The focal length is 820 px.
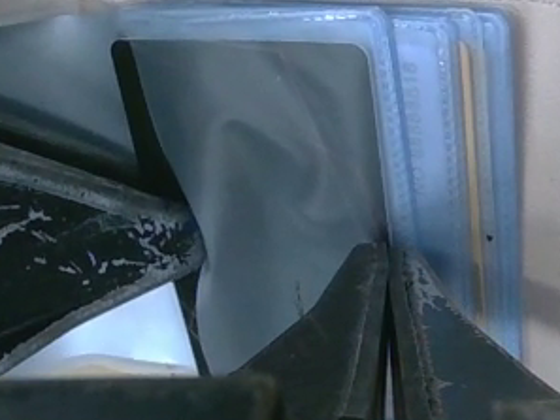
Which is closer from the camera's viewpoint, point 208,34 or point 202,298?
point 208,34

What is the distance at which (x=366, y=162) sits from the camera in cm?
14.6

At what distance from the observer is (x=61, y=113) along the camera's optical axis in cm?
17.8

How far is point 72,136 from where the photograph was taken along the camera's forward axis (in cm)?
17.8

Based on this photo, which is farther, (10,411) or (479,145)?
(479,145)

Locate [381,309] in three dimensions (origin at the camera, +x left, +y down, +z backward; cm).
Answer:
(-1.4, 1.3, -11.1)

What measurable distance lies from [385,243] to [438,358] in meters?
0.063

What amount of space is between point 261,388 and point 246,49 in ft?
0.394

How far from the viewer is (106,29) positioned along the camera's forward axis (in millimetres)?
167

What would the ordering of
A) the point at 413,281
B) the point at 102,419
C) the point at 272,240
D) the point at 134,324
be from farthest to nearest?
the point at 134,324 > the point at 272,240 > the point at 413,281 > the point at 102,419

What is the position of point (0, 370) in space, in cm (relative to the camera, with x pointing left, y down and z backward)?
(5.0, 2.9, -16.1)

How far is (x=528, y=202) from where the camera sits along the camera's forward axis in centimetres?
14.1

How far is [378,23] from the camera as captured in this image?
13.6 centimetres

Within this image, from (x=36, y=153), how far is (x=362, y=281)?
0.235ft

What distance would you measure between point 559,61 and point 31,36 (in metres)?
0.110

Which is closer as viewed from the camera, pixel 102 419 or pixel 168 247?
pixel 102 419

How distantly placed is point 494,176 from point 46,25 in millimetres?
100

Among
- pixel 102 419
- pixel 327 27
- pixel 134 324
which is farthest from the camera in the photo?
pixel 134 324

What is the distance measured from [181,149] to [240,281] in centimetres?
2.9

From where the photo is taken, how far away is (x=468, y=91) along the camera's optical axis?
0.440 feet

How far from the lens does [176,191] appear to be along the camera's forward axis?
16.9cm

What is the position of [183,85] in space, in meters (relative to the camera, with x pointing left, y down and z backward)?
(0.018, -0.024, -0.159)

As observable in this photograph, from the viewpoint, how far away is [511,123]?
0.134 meters
